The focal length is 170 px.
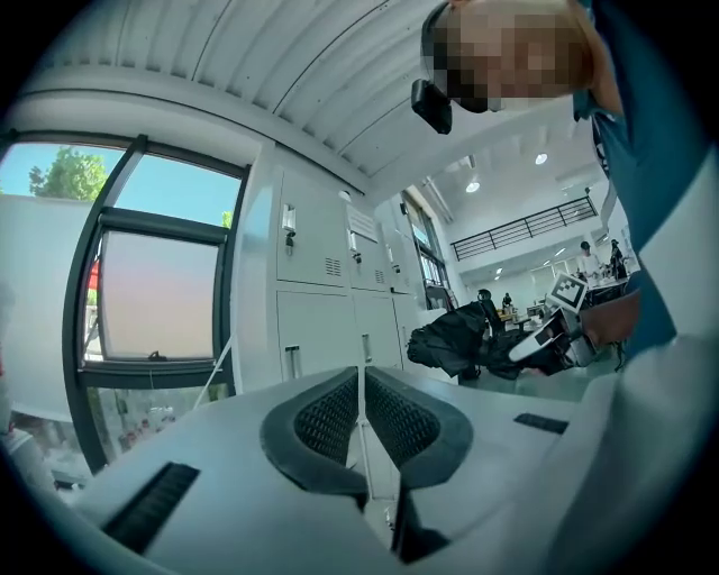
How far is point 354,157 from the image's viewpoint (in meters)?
1.660

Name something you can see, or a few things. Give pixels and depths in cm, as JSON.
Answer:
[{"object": "umbrella", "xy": [454, 338], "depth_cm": 29.6}]

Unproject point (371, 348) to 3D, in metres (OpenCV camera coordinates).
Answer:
(0.053, 0.255, 0.662)

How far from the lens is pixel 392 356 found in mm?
760

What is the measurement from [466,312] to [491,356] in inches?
3.80

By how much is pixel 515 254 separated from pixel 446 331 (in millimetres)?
6865

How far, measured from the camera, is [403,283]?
3.364ft

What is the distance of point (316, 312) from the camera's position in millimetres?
522

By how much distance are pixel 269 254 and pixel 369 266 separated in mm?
465

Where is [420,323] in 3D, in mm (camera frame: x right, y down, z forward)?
(415, 254, 1075)

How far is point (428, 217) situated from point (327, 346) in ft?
21.719

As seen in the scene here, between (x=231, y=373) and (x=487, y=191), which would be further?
(x=487, y=191)

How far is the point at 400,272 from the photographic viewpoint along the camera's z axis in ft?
3.362

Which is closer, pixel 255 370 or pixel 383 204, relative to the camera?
pixel 255 370

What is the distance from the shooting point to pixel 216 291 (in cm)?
89.2

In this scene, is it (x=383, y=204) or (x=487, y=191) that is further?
(x=487, y=191)

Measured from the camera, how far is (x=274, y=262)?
0.458 metres

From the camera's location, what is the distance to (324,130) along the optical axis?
1.285 meters
